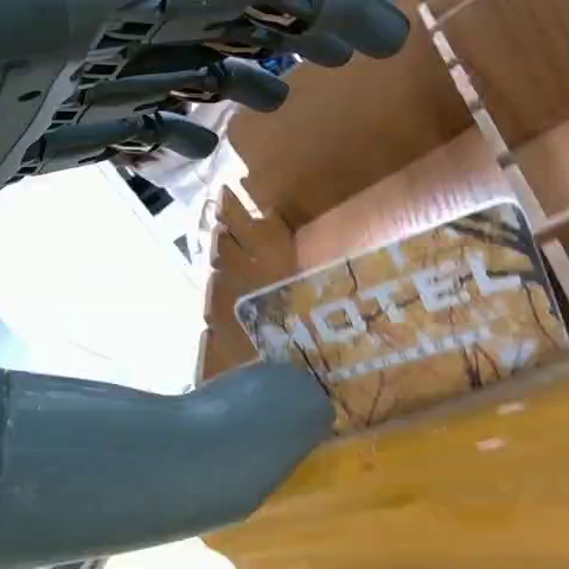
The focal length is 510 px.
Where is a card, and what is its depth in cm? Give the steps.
Location: (411, 314)
Opposite edges: (306, 361), (545, 271)
Size in pixels = √((545 − 306)² + (361 − 271)²) = 255 px
Real size ≈ 4.6 cm
Distance from the camera = focal length × real size ÷ size in pixels = 510 × 4.6 ÷ 255 = 9.2 cm
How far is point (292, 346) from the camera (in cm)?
10.0
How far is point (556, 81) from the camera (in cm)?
19.0
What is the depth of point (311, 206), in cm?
25.9
